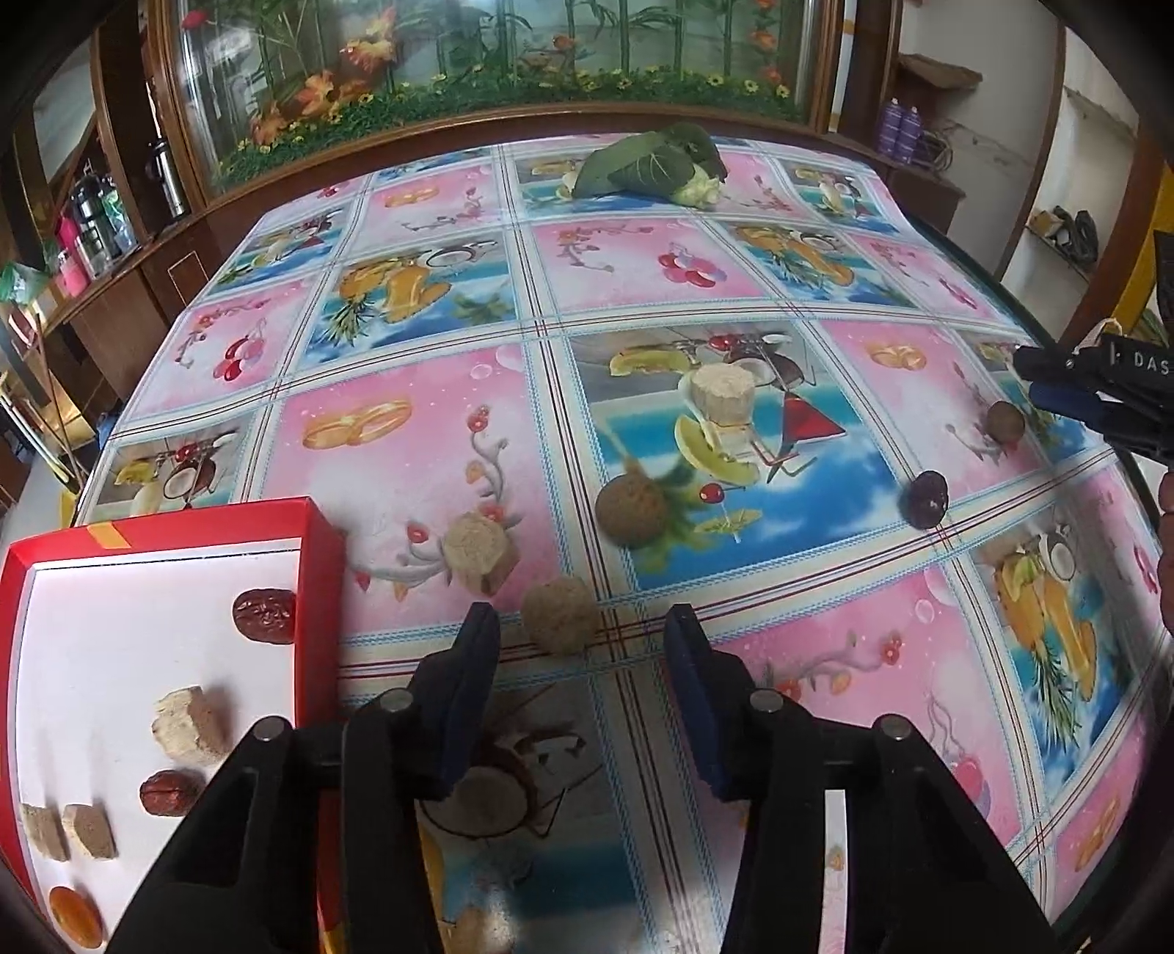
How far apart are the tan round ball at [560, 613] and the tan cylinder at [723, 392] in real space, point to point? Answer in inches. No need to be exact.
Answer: Around 4 inches.
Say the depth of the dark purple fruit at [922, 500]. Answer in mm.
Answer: Around 139 millimetres.
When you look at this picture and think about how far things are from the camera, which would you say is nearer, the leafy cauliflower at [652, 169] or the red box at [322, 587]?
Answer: The red box.
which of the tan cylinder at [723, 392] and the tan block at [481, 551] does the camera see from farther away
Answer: The tan cylinder.
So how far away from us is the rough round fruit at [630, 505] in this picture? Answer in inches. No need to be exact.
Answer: Around 5 inches.
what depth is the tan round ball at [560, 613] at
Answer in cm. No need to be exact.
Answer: Around 12 centimetres.
